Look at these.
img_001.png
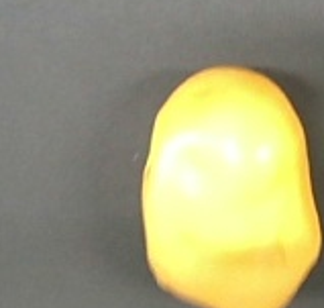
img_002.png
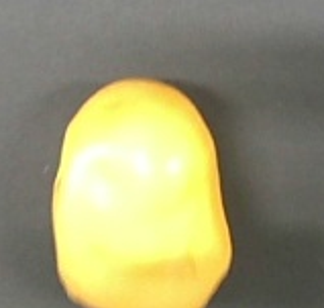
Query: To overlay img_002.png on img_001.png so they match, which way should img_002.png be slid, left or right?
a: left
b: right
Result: b
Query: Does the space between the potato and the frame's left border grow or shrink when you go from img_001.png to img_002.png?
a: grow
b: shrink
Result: b
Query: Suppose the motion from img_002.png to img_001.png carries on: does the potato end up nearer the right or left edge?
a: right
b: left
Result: a
